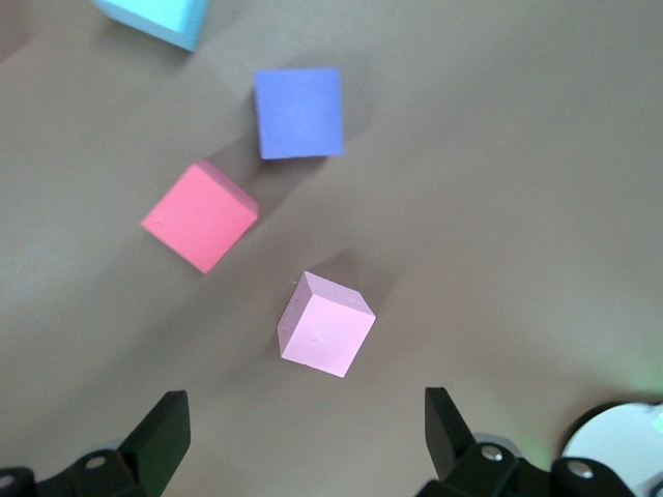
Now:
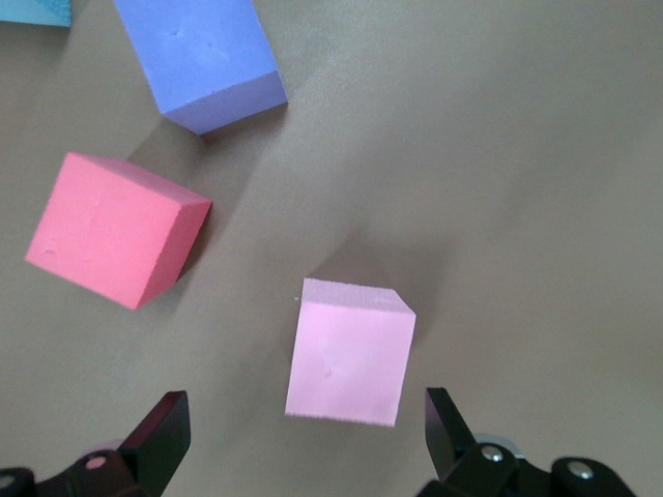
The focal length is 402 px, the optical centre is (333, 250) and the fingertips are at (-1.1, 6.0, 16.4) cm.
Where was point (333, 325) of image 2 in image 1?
[324, 311]
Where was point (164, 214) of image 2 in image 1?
[243, 219]
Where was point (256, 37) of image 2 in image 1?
[335, 129]
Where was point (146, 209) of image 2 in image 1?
[233, 213]
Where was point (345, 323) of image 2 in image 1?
[331, 311]
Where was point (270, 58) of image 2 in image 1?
[339, 143]
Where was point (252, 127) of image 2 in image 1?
[300, 163]
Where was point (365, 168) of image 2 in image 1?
[365, 209]
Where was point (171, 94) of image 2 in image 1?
[273, 149]
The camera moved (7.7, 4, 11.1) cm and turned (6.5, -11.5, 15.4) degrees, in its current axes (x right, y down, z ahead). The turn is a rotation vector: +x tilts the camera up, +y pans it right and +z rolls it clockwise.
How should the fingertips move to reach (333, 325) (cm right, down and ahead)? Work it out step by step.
Match in image 1: (324, 311)
Lens distortion: small
Without the rotation = (324, 311) rotated by (-6.5, 11.5, -15.4) degrees = (429, 349)
Parallax in x = 429 - 333 = 96 px
Pixels from centre = 429 - 333 = 96 px
Depth = (focal length * move right - pixels from centre * move ahead) / parallax = (402 * 7.7 - 96 * 11.1) / 96 = (3095.4 - 1065.6) / 96 = 2029.8 / 96 = 21.1 cm
Right of the camera = (x - centre x) * depth / focal length = (333 - 333) * 21.1 / 402 = 0.0 cm
Down from the camera = (y - centre y) * depth / focal length = (325 - 250) * 21.1 / 402 = 3.9 cm
From the fingertips = (right, down, depth) - fingertips = (0.0, 3.9, 21.1) - (-1.1, 6.0, 16.4) = (1.1, -2.1, 4.7) cm
Is that point where the fingertips would close? no
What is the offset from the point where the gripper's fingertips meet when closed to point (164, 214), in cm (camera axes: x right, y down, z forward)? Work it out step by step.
Match in image 1: (243, 219)
Lens distortion: small
Without the rotation = (243, 219) rotated by (-6.5, 11.5, -15.4) degrees = (325, 278)
Parallax in x = 325 - 164 = 161 px
Pixels from centre = 325 - 333 = -8 px
Depth = (focal length * move right - pixels from centre * move ahead) / parallax = (402 * 7.7 - (-8) * 11.1) / 161 = (3095.4 - (-88.8)) / 161 = 3184.2 / 161 = 19.8 cm
Right of the camera = (x - centre x) * depth / focal length = (164 - 333) * 19.8 / 402 = -8.3 cm
Down from the camera = (y - centre y) * depth / focal length = (214 - 250) * 19.8 / 402 = -1.8 cm
From the fingertips = (right, down, depth) - fingertips = (-8.3, -1.8, 19.8) - (-1.1, 6.0, 16.4) = (-7.2, -7.8, 3.4) cm
Is that point where the fingertips would close? no
